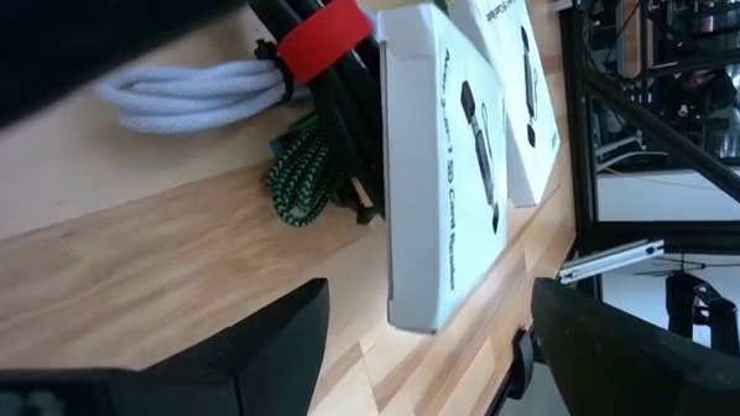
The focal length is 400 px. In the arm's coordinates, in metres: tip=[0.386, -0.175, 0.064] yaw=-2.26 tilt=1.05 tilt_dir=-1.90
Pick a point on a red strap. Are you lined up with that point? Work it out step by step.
Red strap: pixel (324, 36)
Where the gripper would land if it went straight down: (422, 295)
Error right in the image ~ -0.005 m
Error up in the image ~ 0.076 m
Image right, in the arm's axes = (cos(yaw), sin(yaw)) = (cos(-2.26), sin(-2.26)) = (-0.636, -0.772)
Image up, in the arm's axes = (-sin(yaw), cos(yaw)) = (0.772, -0.636)
Move = error right * image right + error up * image up = -0.005 * (-0.636, -0.772) + 0.076 * (0.772, -0.636) = (0.062, -0.044) m
New position = tip + move = (0.386, -0.175) + (0.062, -0.044) = (0.448, -0.219) m
Distance to move = sqrt(0.062**2 + (-0.044)**2) = 0.076 m
Lined up (within 0.02 m)? 0.076 >= 0.02, so no
